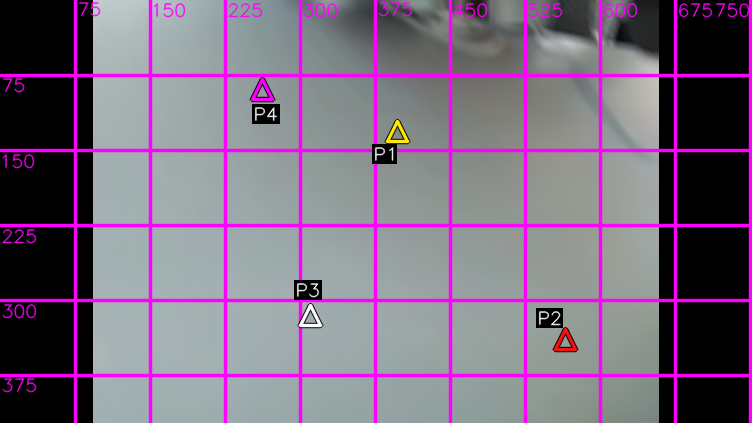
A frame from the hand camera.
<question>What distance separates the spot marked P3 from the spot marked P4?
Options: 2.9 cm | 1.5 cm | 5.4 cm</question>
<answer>2.9 cm</answer>
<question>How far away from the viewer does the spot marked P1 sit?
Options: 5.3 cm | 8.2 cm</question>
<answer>8.2 cm</answer>
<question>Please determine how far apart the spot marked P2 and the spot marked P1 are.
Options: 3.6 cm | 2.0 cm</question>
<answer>3.6 cm</answer>
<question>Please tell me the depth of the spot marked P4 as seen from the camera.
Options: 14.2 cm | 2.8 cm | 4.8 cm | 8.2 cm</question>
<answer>8.2 cm</answer>
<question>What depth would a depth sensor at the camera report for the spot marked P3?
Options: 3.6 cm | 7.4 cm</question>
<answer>7.4 cm</answer>
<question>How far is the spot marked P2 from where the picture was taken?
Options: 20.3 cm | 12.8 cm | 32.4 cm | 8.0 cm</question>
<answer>8.0 cm</answer>
